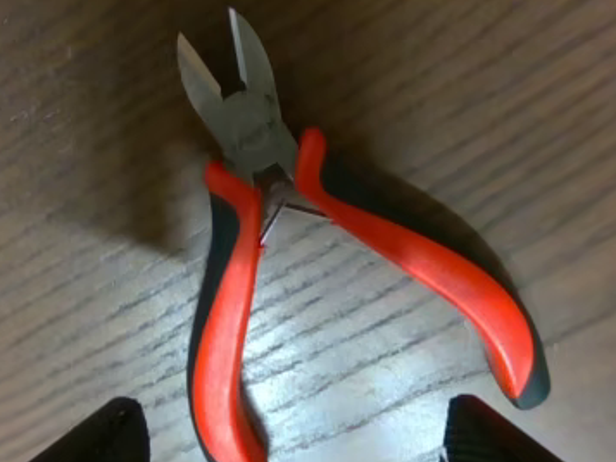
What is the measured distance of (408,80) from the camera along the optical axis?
11.4cm

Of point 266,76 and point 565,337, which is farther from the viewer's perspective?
point 565,337

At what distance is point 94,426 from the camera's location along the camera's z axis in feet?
0.256

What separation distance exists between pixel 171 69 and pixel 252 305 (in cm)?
5.4

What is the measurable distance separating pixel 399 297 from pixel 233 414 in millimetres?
46

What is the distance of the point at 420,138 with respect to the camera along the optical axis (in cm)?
11.8

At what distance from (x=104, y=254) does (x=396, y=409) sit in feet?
0.260

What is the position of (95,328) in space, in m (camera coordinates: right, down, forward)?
(-0.049, 0.023, 0.128)

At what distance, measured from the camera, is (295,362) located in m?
0.133

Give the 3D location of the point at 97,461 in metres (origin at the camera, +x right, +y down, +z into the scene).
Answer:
(-0.028, 0.030, 0.072)

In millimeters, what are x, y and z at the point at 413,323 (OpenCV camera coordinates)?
(24, 22, 132)

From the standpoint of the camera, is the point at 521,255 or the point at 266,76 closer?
the point at 266,76

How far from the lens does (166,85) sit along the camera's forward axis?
112 millimetres

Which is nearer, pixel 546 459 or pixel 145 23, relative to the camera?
pixel 546 459

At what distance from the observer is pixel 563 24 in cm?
11.2

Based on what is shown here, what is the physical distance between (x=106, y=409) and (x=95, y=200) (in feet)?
0.165

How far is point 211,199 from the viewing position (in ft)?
0.375

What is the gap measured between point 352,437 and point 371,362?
0.072 ft

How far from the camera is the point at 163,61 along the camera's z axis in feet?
0.362

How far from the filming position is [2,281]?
12.3cm

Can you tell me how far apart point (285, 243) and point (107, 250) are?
39 millimetres

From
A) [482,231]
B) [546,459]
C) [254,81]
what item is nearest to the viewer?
[546,459]

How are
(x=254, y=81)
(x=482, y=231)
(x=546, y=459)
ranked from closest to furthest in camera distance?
(x=546, y=459) → (x=254, y=81) → (x=482, y=231)
